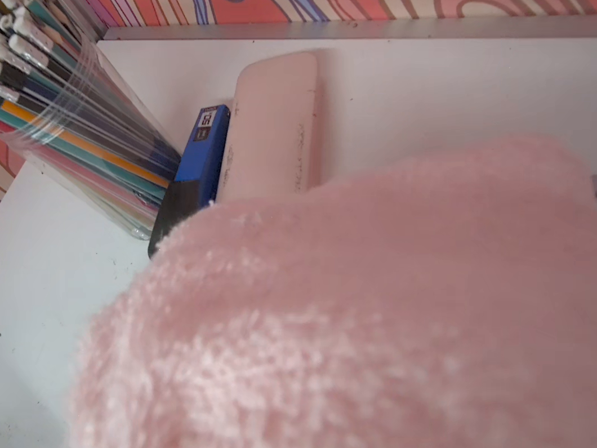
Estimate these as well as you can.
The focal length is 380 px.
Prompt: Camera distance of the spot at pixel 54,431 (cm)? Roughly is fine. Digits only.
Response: 26

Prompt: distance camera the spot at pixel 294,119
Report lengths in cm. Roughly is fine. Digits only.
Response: 28

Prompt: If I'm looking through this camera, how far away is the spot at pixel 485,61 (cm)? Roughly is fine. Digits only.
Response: 30

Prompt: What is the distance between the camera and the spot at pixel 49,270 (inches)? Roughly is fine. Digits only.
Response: 13

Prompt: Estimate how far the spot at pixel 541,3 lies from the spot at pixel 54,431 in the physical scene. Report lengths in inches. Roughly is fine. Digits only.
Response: 18

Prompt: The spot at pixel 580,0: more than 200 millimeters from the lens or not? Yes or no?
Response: yes

